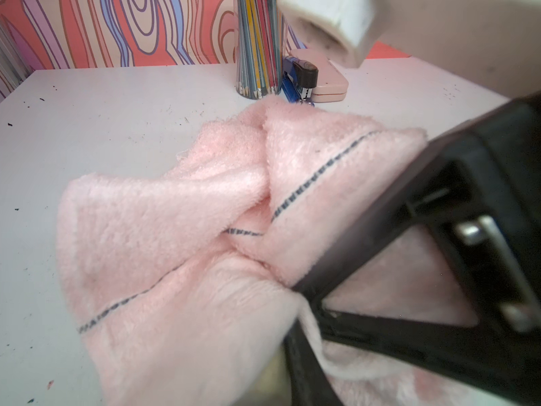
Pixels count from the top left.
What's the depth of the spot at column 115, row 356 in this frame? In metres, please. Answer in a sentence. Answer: The range from the camera to the spot at column 115, row 356 is 0.081 metres.
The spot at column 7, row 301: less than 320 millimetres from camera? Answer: yes
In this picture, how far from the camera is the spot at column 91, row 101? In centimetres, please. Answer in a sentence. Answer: The depth of the spot at column 91, row 101 is 35.8 centimetres.
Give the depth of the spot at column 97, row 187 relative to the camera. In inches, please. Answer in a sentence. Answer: The camera is separated from the spot at column 97, row 187 by 2.8 inches.
